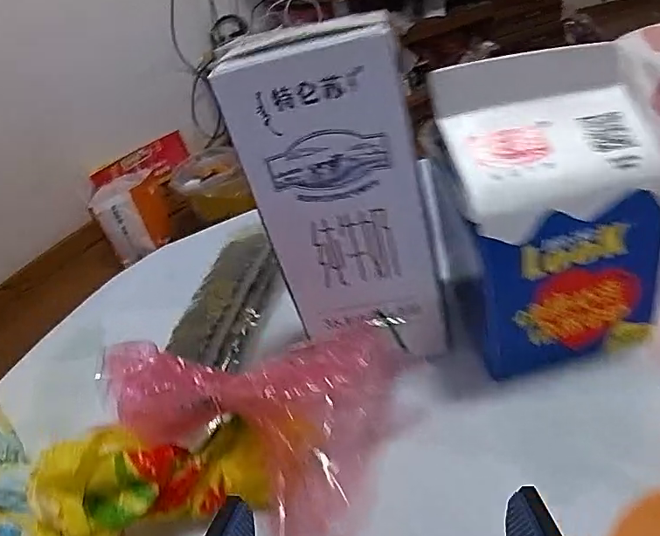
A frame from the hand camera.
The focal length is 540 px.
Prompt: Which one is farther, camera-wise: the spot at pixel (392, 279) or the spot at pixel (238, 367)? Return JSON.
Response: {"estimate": "spot at pixel (238, 367)"}

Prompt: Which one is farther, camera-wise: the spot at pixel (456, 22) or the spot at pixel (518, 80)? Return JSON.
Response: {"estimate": "spot at pixel (456, 22)"}

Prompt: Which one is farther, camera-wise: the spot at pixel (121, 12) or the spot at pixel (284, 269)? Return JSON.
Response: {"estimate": "spot at pixel (121, 12)"}

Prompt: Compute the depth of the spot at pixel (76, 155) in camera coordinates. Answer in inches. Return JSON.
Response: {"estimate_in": 69.0}

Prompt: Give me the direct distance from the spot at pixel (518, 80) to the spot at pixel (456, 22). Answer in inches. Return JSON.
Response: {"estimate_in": 75.8}

